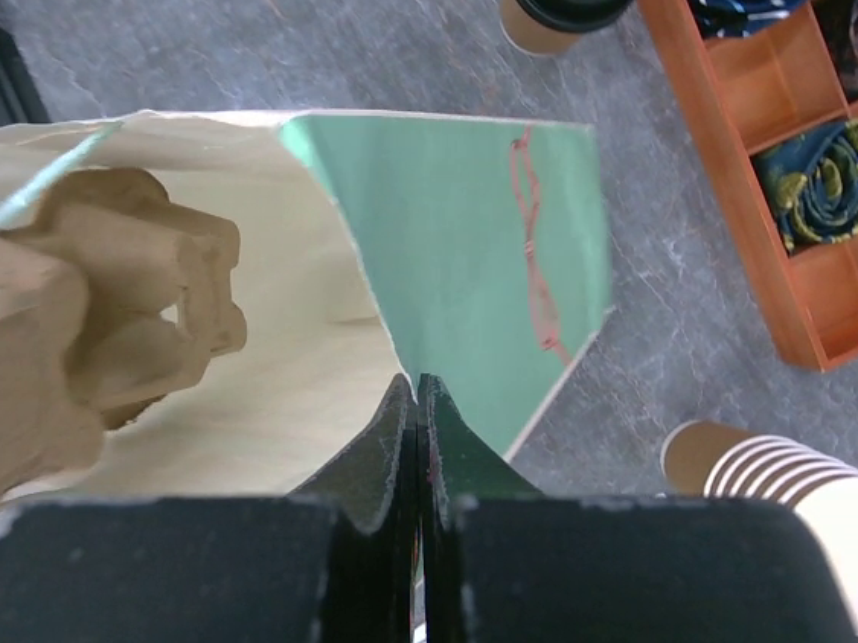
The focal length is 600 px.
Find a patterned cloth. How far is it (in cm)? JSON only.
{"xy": [828, 175], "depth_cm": 43.0}
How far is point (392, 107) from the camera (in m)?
0.450
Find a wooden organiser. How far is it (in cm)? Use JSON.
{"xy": [834, 300], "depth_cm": 48.4}
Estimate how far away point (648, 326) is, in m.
0.477
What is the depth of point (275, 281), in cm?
39.3
